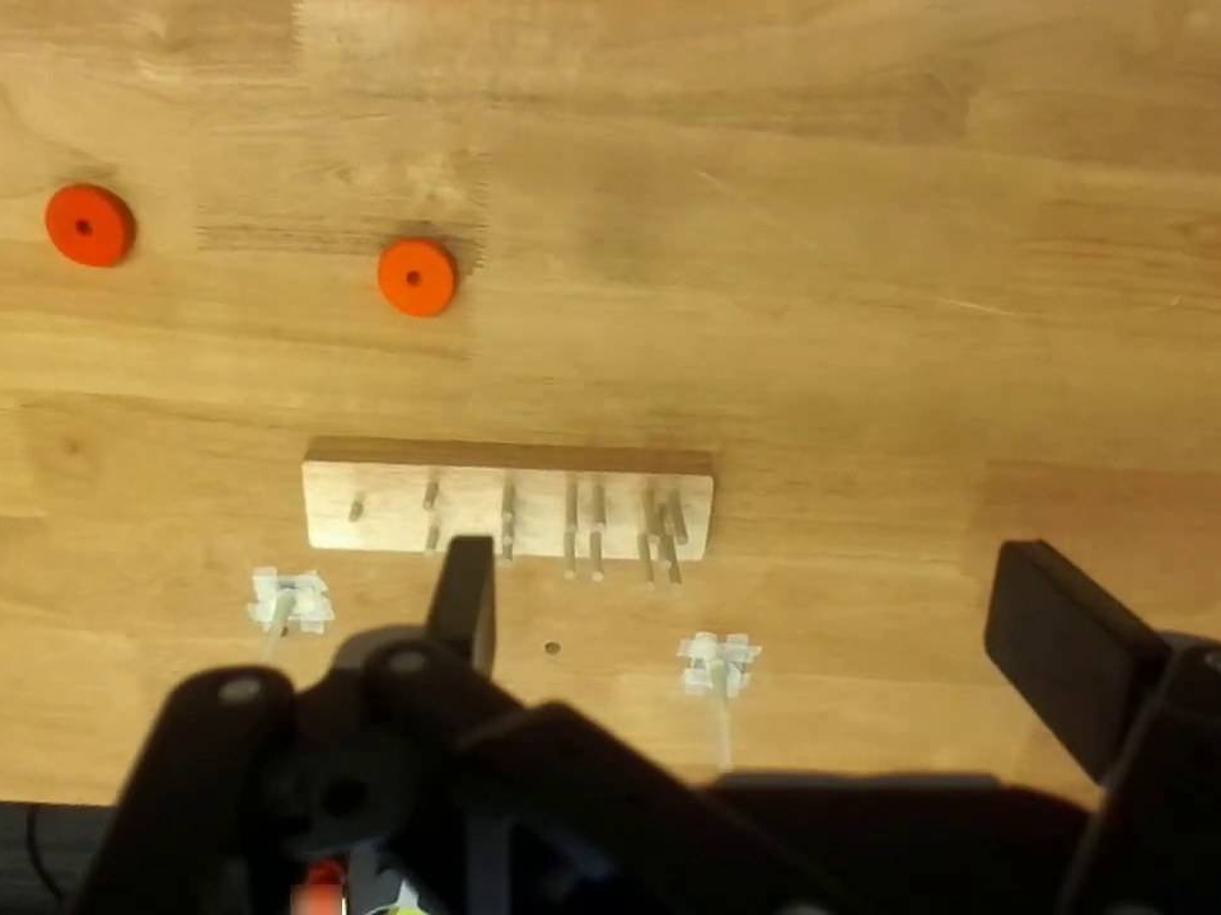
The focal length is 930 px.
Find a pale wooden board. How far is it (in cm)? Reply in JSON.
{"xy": [374, 472], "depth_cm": 48.1}
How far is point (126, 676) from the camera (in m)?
0.56
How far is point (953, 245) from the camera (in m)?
0.45
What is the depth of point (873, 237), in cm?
44.5
